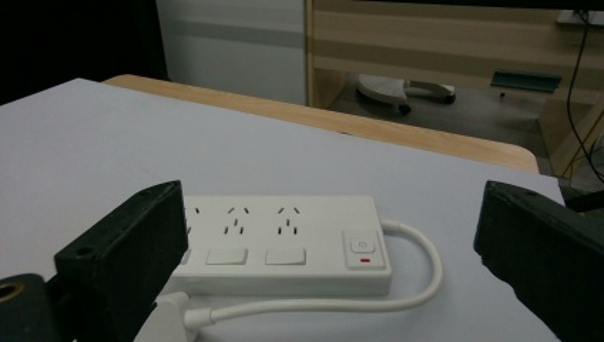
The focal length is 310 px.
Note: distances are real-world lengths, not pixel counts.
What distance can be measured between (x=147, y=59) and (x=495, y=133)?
1761mm

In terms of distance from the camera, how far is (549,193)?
1.041 feet

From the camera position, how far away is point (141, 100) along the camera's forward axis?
1.742 ft

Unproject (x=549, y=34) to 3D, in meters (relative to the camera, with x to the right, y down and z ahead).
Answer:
(0.895, -0.491, 1.111)

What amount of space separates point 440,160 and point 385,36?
1141 millimetres

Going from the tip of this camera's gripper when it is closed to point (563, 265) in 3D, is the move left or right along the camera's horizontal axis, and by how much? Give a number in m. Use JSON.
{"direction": "right", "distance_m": 0.047}

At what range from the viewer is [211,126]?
1.475 ft

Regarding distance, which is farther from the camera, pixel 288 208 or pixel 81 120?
pixel 81 120

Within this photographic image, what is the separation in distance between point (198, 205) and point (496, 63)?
4.479ft

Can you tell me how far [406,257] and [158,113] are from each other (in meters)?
0.422

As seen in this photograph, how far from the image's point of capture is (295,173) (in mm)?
353

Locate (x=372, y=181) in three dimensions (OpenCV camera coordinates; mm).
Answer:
(77, 12, 338)

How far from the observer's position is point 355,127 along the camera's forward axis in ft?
1.562

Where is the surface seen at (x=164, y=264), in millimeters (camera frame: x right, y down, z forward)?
(-36, 24, 80)

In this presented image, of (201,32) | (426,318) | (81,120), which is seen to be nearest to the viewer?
(426,318)

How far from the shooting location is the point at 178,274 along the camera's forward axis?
0.221 metres

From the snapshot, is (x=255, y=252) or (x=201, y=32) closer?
(x=255, y=252)

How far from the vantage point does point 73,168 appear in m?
0.370

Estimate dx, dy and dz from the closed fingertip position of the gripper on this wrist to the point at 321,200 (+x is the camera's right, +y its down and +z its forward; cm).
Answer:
(0.9, 2.0, 16.7)

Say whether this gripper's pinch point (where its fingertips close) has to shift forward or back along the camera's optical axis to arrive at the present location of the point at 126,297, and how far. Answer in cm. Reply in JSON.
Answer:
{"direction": "back", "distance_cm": 4.7}

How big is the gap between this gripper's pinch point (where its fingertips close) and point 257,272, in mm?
133

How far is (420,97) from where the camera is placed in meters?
1.979

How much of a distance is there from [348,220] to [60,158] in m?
0.373

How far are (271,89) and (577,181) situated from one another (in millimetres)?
1456

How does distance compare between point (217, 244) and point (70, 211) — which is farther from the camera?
point (70, 211)

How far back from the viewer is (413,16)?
124.7 centimetres

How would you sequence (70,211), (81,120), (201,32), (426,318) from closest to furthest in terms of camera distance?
(426,318), (70,211), (81,120), (201,32)
